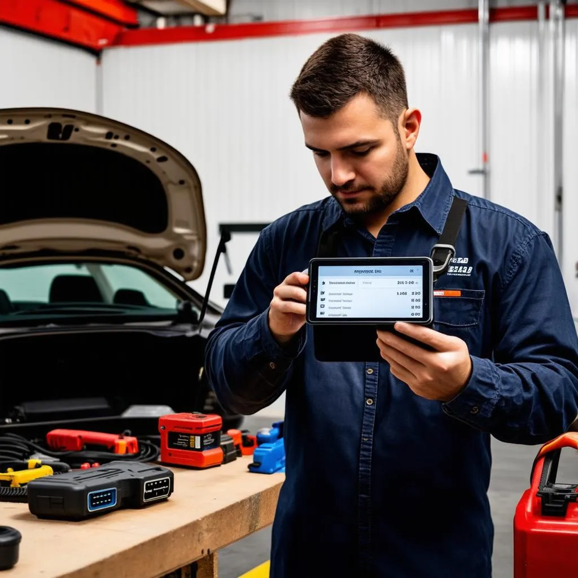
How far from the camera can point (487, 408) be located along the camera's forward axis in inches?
47.1

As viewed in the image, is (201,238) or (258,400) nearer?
(258,400)

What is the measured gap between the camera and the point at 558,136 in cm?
720

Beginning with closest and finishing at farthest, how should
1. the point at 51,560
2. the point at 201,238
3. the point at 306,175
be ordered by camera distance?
the point at 51,560
the point at 201,238
the point at 306,175

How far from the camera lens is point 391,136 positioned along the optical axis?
1.40 metres

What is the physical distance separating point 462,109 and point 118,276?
3.98m

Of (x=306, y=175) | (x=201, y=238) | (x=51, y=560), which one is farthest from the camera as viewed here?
(x=306, y=175)

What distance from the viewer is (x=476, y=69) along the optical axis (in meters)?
7.38

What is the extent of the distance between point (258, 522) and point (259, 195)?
6.41 m

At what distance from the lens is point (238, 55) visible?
8047 millimetres

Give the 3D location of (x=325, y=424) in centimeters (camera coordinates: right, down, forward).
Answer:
(6, 23, 138)

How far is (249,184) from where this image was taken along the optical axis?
812 cm

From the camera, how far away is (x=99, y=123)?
3.18 m

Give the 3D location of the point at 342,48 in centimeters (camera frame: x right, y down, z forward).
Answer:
(9, -42, 142)

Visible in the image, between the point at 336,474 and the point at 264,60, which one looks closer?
the point at 336,474

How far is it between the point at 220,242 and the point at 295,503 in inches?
54.0

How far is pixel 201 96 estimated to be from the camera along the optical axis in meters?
8.23

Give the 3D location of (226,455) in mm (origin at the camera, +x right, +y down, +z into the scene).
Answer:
(-165, 437, 2160)

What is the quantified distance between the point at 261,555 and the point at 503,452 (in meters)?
2.24

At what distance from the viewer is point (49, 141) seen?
3150mm

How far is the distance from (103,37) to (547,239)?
7.76 metres

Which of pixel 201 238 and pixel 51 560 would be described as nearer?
pixel 51 560

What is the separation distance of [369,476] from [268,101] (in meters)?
7.01
